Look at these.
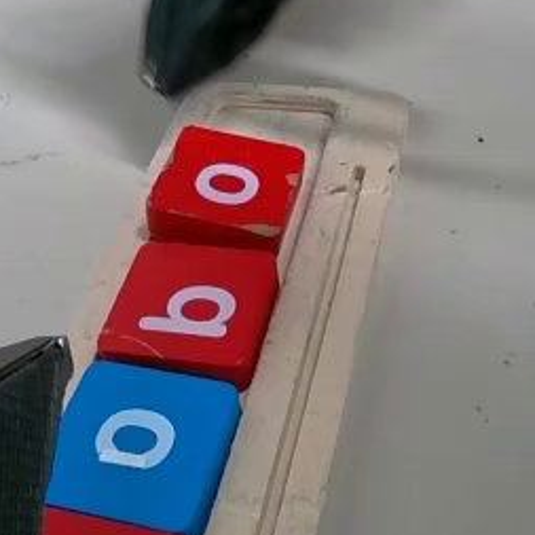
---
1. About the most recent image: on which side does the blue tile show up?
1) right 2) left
2
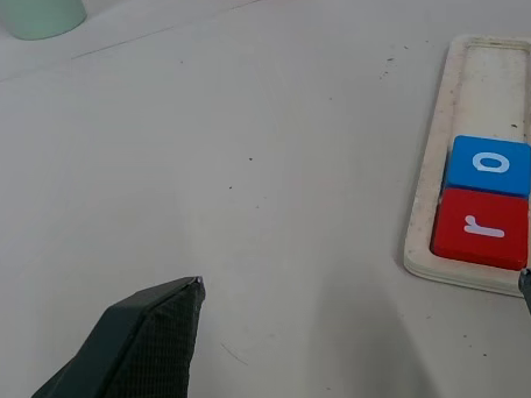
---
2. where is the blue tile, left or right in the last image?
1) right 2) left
1
